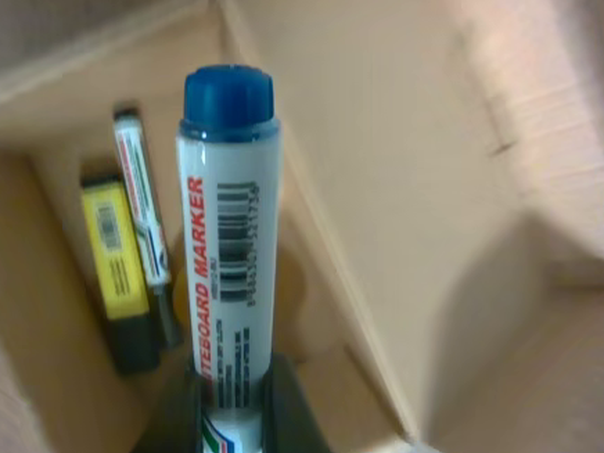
Please tell me the depth of the yellow highlighter at (x=133, y=351) as seen from the camera. Report lengths in cm.
25.9 centimetres.
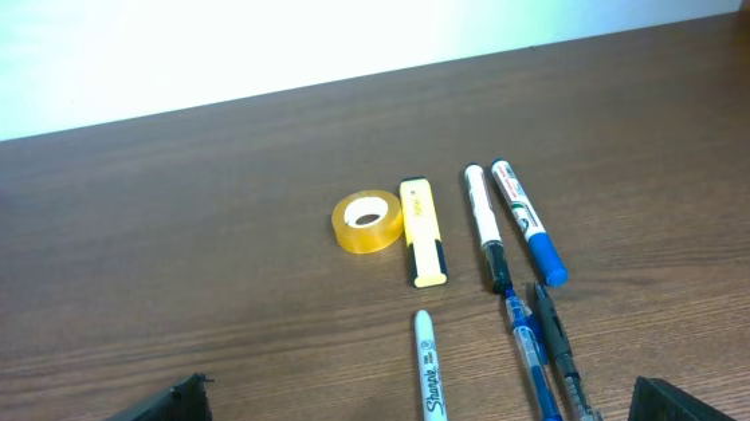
Please tell me the depth of the yellow highlighter at (x=430, y=274) as seen from the camera. Report lengths in cm.
29.2 centimetres.
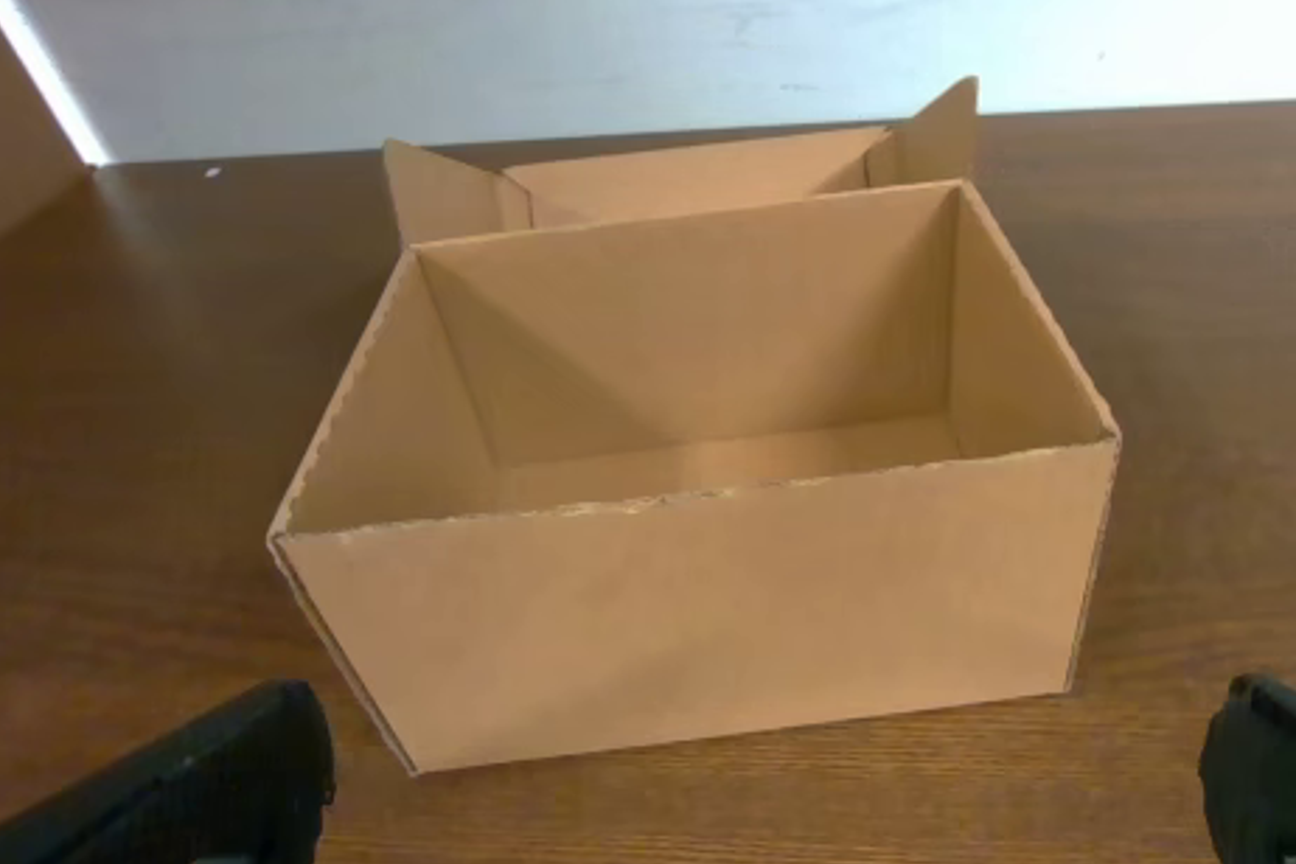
Please tell me the depth of the close tan cardboard container at (x=697, y=506) as seen from the camera. Report lengths in cm.
20.7 centimetres.
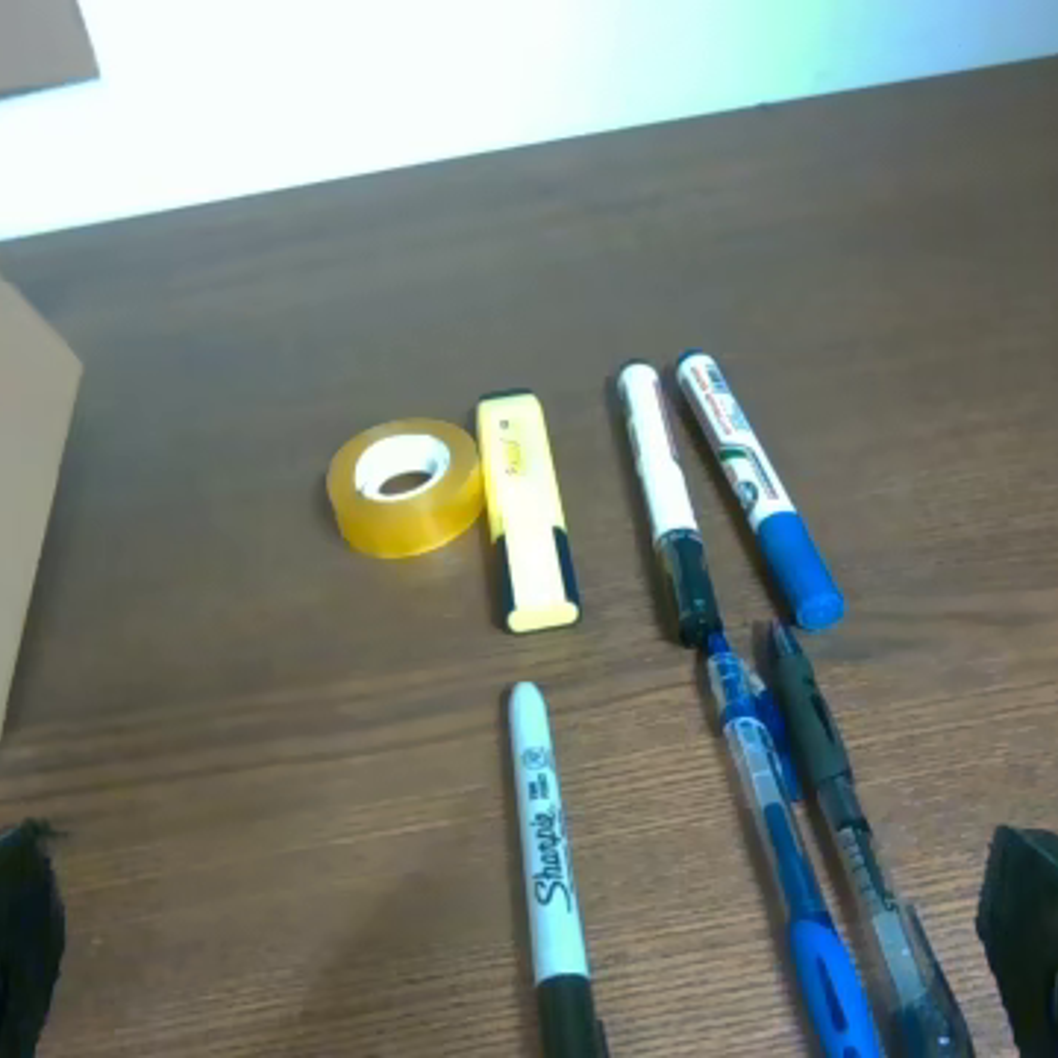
Please tell me the depth of the dark pen at (x=906, y=944) as seen from the camera. Report lengths in cm.
21.6 centimetres.
